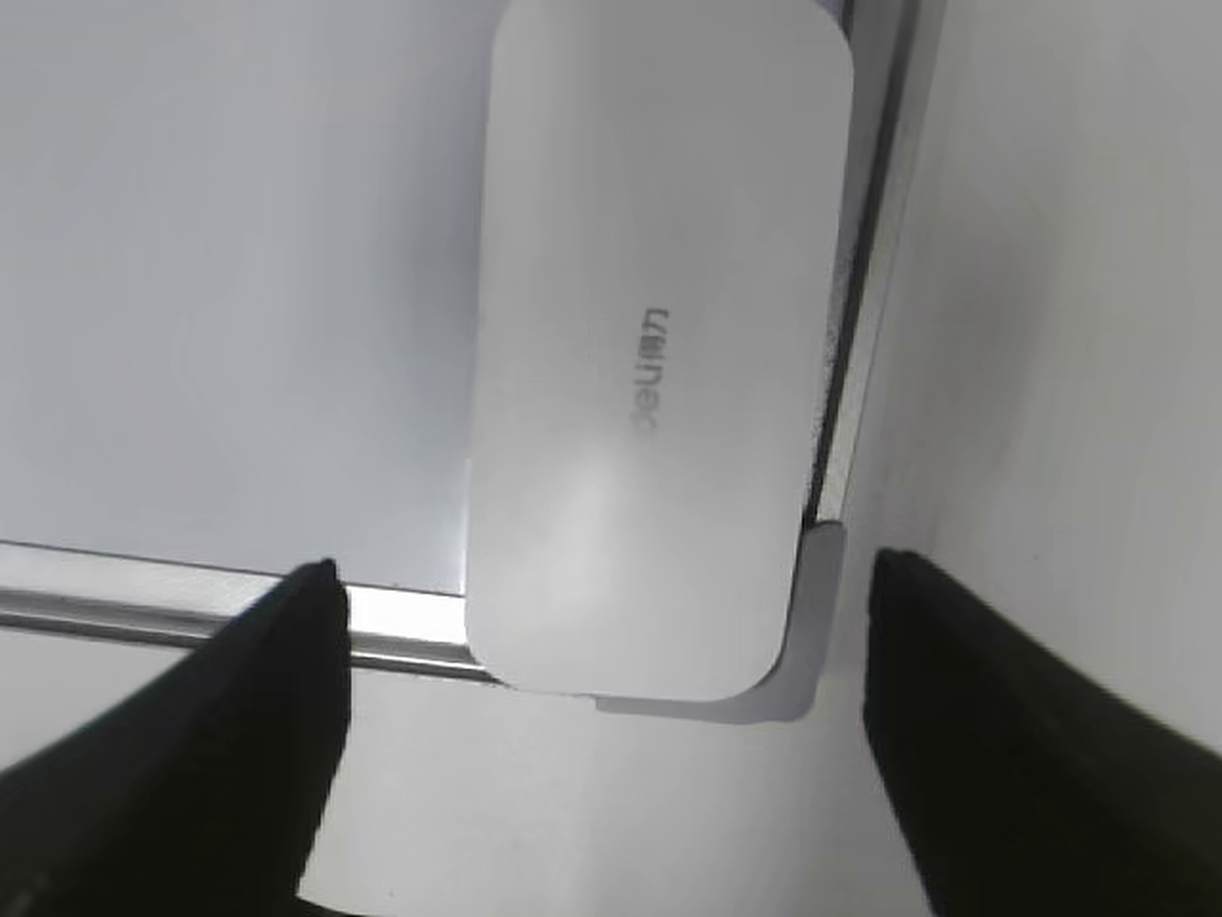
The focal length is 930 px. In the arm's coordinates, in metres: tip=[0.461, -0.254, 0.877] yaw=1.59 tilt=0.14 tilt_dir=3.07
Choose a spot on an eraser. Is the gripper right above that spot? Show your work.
Eraser: at (650, 346)
Where the gripper would land: (594, 432)
Error right in the picture ≈ 0.012 m
Error up in the picture ≈ 0.018 m
Picture right, in the arm's axes = (cos(yaw), sin(yaw)) = (cos(1.59), sin(1.59)) = (-0.019, 1.000)
Picture up, in the arm's axes = (-sin(yaw), cos(yaw)) = (-1.000, -0.019)
Move = error right · picture right + error up · picture up = 0.012 · (-0.019, 1.000) + 0.018 · (-1.000, -0.019) = (-0.018, 0.012) m
Target = tip + move = (0.461, -0.254) + (-0.018, 0.012) = (0.443, -0.242) m
Length of the move = √((-0.018)² + 0.012²) = 0.022 m
Lined up (within 0.02 m)? 0.022 ≥ 0.02, so no
